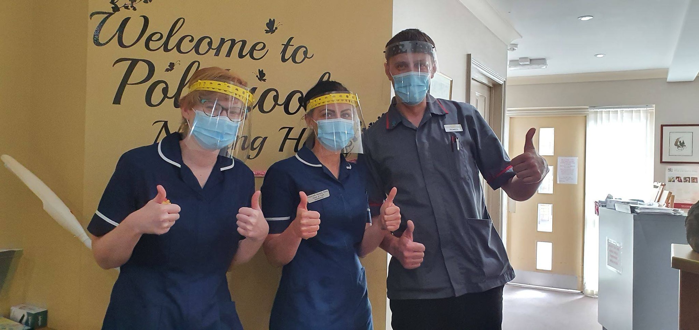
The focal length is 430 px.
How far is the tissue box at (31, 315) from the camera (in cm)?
156.6
